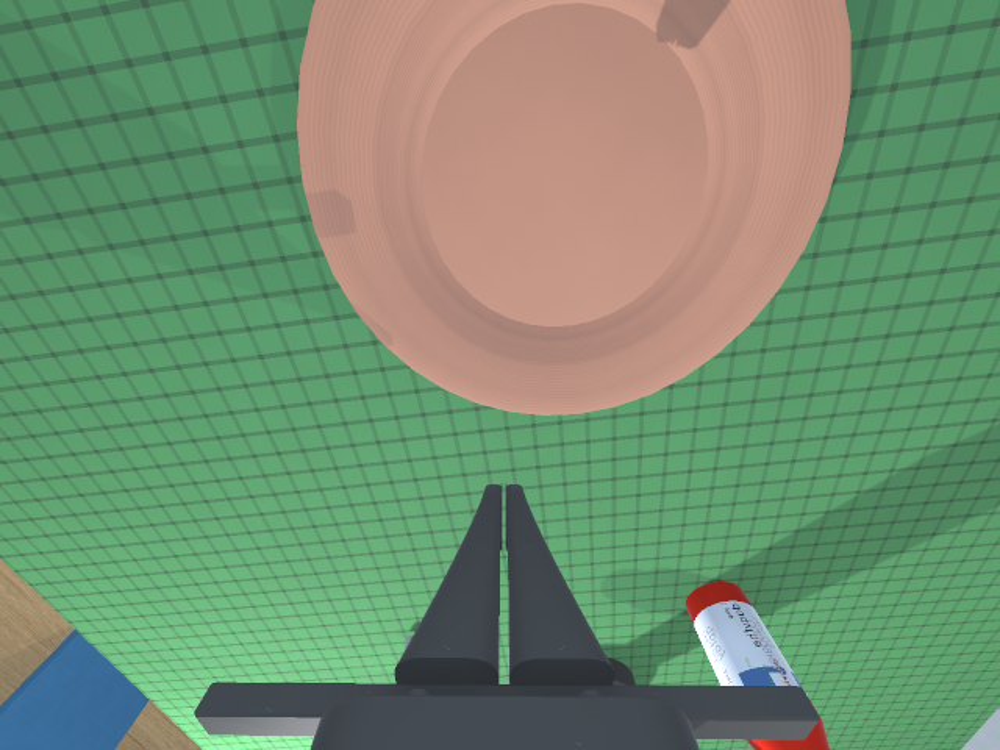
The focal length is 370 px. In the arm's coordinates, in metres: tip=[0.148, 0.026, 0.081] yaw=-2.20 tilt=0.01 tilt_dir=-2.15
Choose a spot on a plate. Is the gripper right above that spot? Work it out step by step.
Plate: pixel (567, 180)
Going straight down, the gripper lands at: (502, 405)
Gap right in the picture ≈ 0.028 m
Gap up in the picture ≈ 0.106 m
Picture right, in the arm's axes = (cos(yaw), sin(yaw)) = (cos(-2.20), sin(-2.20)) = (-0.589, -0.808)
Picture up, in the arm's axes = (-sin(yaw), cos(yaw)) = (0.808, -0.589)
Move = gap right × picture right + gap up × picture up = 0.028 × (-0.589, -0.808) + 0.106 × (0.808, -0.589) = (0.069, -0.085) m
Goal = tip + move = (0.148, 0.026) + (0.069, -0.085) = (0.217, -0.059) m
Length of the move = √(0.069² + (-0.085)²) = 0.109 m
Lined up (within 0.02 m)? 0.109 ≥ 0.02, so no
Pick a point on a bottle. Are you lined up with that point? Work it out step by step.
Bottle: pixel (744, 652)
Going straight down, the gripper lands at: (502, 405)
Gap right in the picture ≈ 0.155 m
Gap up in the picture ≈ -0.167 m
Picture right, in the arm's axes = (cos(yaw), sin(yaw)) = (cos(-2.20), sin(-2.20)) = (-0.589, -0.808)
Picture up, in the arm's axes = (-sin(yaw), cos(yaw)) = (0.808, -0.589)
Move = gap right × picture right + gap up × picture up = 0.155 × (-0.589, -0.808) + (-0.167) × (0.808, -0.589) = (-0.226, -0.027) m
Goal = tip + move = (0.148, 0.026) + (-0.226, -0.027) = (-0.078, -0.001) m
Length of the move = √((-0.226)² + (-0.027)²) = 0.228 m
Lined up (within 0.02 m)? 0.228 ≥ 0.02, so no
